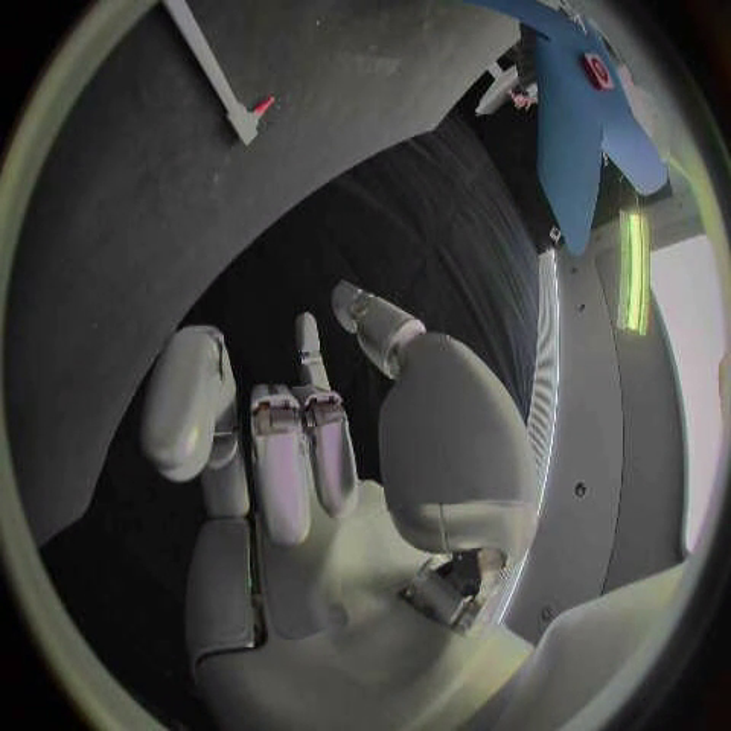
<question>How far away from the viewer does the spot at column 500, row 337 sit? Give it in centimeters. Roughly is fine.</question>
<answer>122 cm</answer>
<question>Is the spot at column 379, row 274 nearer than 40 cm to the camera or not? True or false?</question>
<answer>false</answer>
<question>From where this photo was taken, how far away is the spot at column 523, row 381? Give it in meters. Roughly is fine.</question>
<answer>1.38 m</answer>
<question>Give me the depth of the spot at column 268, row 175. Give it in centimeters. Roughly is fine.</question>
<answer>19 cm</answer>
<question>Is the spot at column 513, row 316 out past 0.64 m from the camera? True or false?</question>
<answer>true</answer>
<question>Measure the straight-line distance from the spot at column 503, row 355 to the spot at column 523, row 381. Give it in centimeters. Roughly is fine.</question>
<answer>41 cm</answer>
